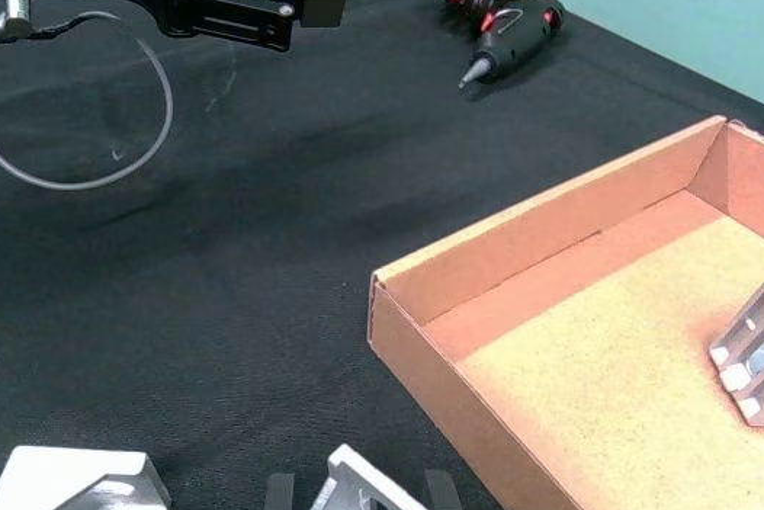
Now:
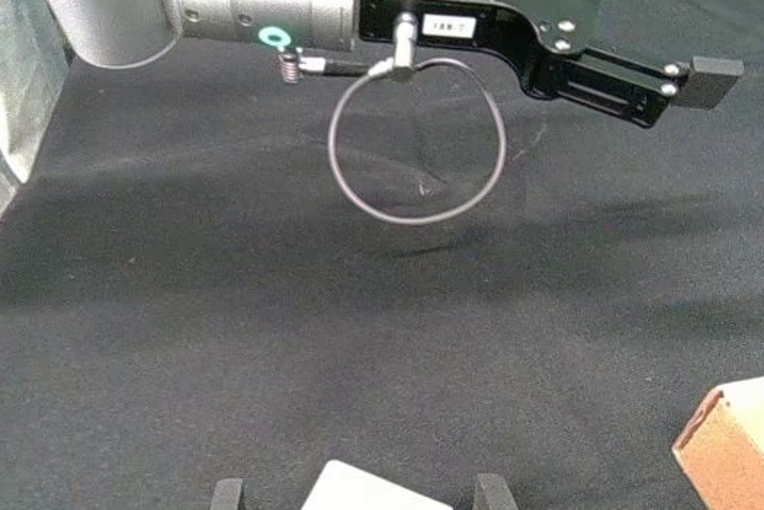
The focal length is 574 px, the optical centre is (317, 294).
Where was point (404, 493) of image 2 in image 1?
[96, 454]
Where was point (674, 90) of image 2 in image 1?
[291, 11]
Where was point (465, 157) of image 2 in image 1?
[159, 116]
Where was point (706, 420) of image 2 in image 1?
[375, 305]
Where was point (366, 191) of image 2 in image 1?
[56, 167]
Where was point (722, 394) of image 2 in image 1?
[377, 278]
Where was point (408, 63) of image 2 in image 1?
[21, 14]
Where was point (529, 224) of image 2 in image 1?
[227, 168]
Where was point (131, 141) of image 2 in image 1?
out of view
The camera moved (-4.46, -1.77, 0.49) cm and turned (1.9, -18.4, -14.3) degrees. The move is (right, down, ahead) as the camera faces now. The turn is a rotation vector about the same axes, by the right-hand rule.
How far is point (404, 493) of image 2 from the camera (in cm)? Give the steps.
Same point in image 1: (96, 454)
Lens distortion: small
With the camera's turn undone = (96, 454) rotated by (-1.9, 18.4, 14.3) degrees = (256, 428)
Parallax in x = 256 - 404 = -148 px
Pixels from centre = 256 - 317 = -61 px
Depth = (focal length * move right - pixels from centre * move ahead) / parallax = (574 * (-4.46) - (-61) * 0.49) / (-148) = (-2560.04 - (-29.89)) / (-148) = -2530.15 / (-148) = 17.1 cm
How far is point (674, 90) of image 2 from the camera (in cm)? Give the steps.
Same point in image 1: (291, 11)
Lens distortion: small
With the camera's turn undone = (291, 11) rotated by (-1.9, 18.4, 14.3) degrees = (550, 45)
Parallax in x = 550 - 674 = -124 px
Pixels from centre = 550 - 317 = 233 px
Depth = (focal length * move right - pixels from centre * move ahead) / parallax = (574 * (-4.46) - 233 * 0.49) / (-124) = (-2560.04 - 114.17) / (-124) = -2674.21 / (-124) = 21.6 cm
